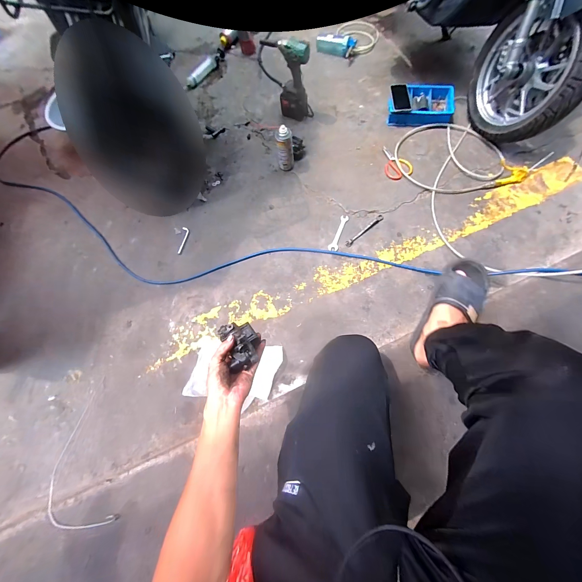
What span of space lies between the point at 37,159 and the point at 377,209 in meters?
1.488

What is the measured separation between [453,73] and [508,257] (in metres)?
0.953

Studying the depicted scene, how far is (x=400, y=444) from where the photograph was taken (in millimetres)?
697

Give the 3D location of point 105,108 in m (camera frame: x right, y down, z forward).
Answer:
(-0.558, -0.550, 0.775)

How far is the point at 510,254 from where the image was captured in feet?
2.940

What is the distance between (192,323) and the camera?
940mm

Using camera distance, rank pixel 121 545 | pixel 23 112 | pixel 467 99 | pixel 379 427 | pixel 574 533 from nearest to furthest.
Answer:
pixel 574 533 → pixel 379 427 → pixel 121 545 → pixel 467 99 → pixel 23 112

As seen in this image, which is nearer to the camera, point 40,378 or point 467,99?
point 40,378

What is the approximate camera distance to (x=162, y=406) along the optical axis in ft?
2.805

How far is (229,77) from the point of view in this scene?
1.267 m

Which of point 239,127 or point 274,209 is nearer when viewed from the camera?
point 274,209

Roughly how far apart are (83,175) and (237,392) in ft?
4.206

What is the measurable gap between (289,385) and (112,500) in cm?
53.9

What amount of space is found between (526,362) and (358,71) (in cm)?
149.8

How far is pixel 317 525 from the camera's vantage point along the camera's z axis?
36.6 cm

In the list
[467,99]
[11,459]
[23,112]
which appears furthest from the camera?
[23,112]

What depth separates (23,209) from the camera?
108.3cm

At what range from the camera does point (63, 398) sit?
891 mm

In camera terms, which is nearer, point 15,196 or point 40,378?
point 40,378

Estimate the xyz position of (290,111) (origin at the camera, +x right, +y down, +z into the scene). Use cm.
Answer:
(-0.3, -79.1, 113.2)

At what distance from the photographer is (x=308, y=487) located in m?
0.402

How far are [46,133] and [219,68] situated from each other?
86.9 centimetres

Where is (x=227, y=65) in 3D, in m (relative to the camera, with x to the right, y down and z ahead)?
(-0.318, -1.129, 1.290)
